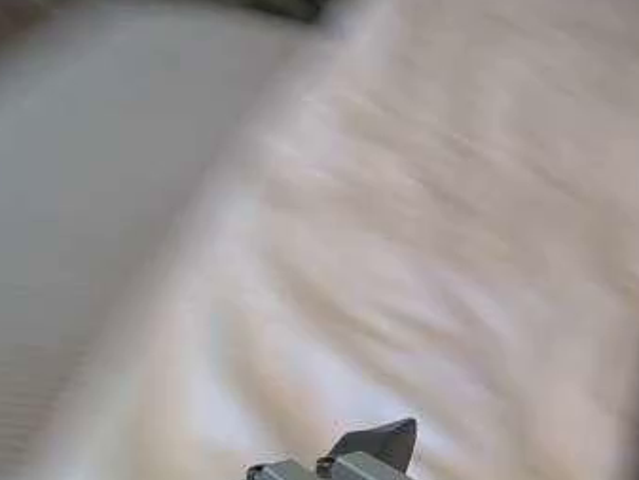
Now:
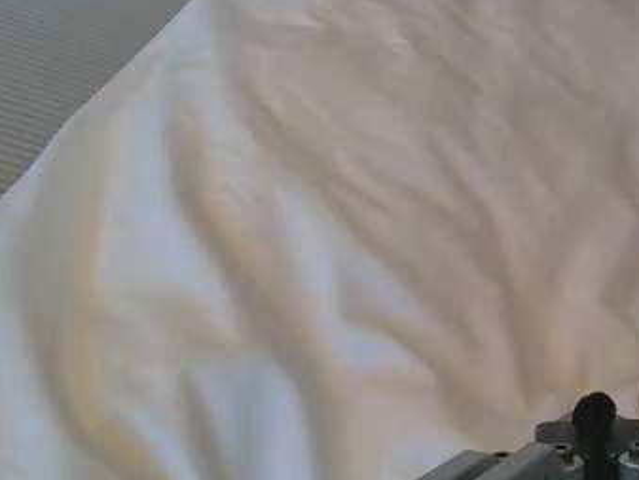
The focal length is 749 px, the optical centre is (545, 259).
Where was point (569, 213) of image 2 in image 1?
[561, 314]
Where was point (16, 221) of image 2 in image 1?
[104, 405]
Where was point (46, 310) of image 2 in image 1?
[128, 477]
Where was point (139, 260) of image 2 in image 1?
[196, 424]
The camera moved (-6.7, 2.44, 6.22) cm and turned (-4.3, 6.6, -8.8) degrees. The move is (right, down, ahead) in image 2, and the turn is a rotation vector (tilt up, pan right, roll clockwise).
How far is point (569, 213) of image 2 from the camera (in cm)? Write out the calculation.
Same point in image 1: (561, 314)
Lens distortion: small
Without the rotation = (561, 314) rotated by (4.3, -6.6, 8.8) degrees = (471, 253)
Disparity in x = 471 - 569 = -98 px
Pixels from centre = 471 - 545 = -74 px
Depth = (focal length · move right - pixels from centre · move ahead) / disparity = (749 · (-6.7) - (-74) · 6.22) / (-98) = (-5018.3 - (-460.28)) / (-98) = -4558.02 / (-98) = 46.5 cm
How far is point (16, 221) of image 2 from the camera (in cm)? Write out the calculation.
Same point in image 1: (104, 405)
Lens distortion: small
Without the rotation = (104, 405) rotated by (4.3, -6.6, 8.8) degrees = (-31, 276)
Disparity in y = 276 - 221 = 55 px
Pixels from centre = 276 - 259 = 17 px
Depth = (focal length · move down - pixels from centre · move ahead) / disparity = (749 · 2.44 - 17 · 6.22) / 55 = (1827.56 - 105.74) / 55 = 1721.82 / 55 = 31.3 cm
